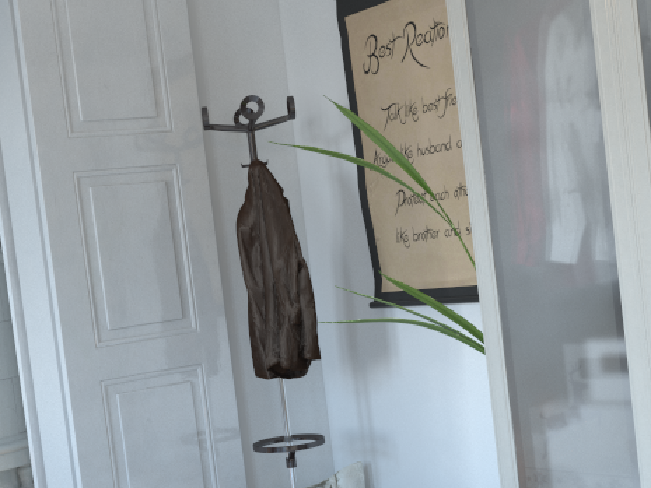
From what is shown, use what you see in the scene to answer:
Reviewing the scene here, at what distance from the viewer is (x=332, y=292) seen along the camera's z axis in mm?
4769

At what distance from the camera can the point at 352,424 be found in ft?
15.6

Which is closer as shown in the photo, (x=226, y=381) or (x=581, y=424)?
(x=226, y=381)

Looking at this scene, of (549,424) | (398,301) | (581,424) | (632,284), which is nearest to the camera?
(632,284)

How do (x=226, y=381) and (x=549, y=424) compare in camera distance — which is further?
(x=549, y=424)

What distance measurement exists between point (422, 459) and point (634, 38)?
2132mm

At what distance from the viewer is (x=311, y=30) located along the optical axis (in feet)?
15.5

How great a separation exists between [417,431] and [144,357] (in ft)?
3.32

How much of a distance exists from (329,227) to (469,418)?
95 cm

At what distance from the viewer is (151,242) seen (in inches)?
171

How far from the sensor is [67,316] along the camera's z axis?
13.5 feet

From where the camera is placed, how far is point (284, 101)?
485cm

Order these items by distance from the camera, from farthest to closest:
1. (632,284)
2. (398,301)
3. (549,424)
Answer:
(549,424) → (398,301) → (632,284)

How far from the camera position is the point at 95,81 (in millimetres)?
4247

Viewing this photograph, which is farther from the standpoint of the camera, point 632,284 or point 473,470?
point 473,470

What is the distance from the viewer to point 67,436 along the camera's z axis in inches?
164

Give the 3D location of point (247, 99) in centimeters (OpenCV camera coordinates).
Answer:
(-26, -48, 418)

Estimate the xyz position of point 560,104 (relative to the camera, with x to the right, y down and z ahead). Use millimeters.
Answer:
(983, -584, 5468)

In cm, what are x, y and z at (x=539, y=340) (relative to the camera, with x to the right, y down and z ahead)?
(93, 43, 555)

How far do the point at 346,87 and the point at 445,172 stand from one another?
61cm

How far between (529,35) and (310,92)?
136cm

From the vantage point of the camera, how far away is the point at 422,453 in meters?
4.46

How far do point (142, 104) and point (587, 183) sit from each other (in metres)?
1.99
